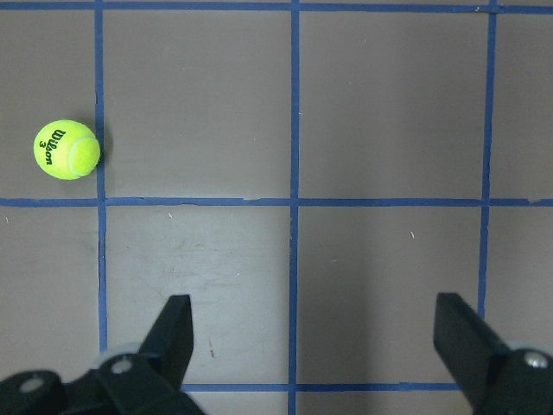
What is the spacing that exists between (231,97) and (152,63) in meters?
0.104

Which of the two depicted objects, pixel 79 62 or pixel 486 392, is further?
pixel 79 62

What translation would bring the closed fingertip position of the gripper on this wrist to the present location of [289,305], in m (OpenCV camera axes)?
(-0.004, 0.087, 0.351)

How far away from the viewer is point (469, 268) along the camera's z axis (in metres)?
0.511

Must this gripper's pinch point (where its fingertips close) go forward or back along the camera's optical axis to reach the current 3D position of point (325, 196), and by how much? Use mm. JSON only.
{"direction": "forward", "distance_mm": 345}

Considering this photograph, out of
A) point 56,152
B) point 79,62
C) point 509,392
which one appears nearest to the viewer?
point 509,392

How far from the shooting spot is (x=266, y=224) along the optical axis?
0.505m

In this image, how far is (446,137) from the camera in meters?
0.502

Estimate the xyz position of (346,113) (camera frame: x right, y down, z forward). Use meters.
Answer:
(0.078, -0.114, 0.499)

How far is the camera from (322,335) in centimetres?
51.3

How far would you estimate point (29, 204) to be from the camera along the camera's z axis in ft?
1.637

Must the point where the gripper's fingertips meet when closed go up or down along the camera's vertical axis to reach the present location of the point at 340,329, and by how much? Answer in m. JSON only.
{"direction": "down", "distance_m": 0.119}

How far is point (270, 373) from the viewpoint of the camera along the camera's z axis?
0.514 meters

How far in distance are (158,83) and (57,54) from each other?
127 mm

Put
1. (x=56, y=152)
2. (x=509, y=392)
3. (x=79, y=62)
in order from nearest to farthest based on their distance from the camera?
(x=509, y=392) → (x=56, y=152) → (x=79, y=62)

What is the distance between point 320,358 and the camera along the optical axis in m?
0.514

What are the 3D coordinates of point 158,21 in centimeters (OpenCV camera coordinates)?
(-15.2, -22.4, 49.0)

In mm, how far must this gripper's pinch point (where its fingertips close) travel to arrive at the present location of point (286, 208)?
347

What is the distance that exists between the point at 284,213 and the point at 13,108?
0.356 m

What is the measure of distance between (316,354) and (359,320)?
6.9 centimetres

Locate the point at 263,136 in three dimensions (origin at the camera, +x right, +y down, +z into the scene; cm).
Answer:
(-2.4, -8.6, 49.9)

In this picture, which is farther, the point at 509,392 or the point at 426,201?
the point at 426,201

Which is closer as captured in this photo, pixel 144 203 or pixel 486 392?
pixel 486 392

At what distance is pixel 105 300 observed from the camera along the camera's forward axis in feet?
1.663

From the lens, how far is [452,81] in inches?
19.65

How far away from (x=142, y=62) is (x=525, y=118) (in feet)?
1.572

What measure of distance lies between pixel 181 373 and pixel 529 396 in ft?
0.317
